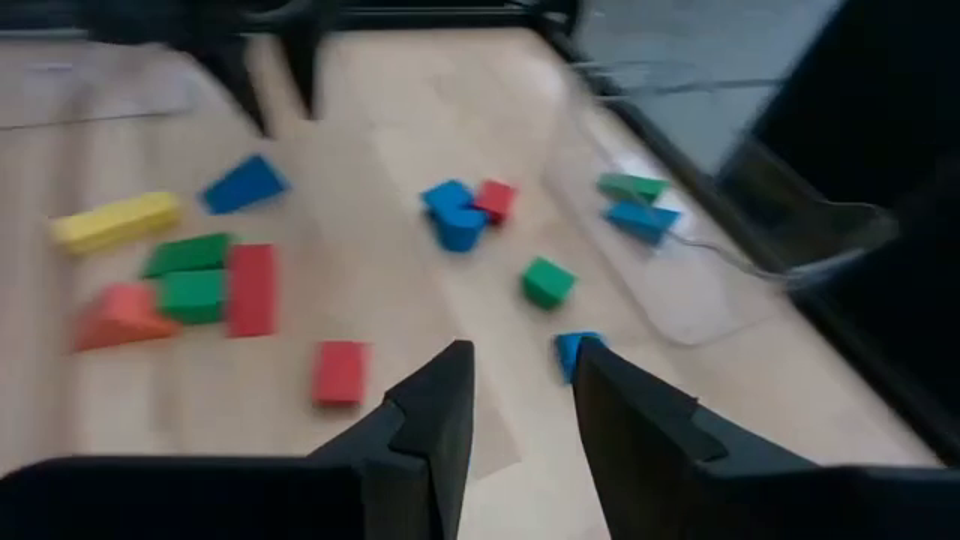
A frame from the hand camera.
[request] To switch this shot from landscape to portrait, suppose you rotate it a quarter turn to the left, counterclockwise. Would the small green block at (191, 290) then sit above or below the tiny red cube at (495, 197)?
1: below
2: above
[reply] 1
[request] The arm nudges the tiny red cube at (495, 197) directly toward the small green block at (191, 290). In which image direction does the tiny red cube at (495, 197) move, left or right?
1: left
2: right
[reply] 1
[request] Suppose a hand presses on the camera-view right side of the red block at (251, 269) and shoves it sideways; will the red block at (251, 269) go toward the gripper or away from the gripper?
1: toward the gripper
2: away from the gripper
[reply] 2
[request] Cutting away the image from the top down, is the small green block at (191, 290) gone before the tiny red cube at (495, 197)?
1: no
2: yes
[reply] 1
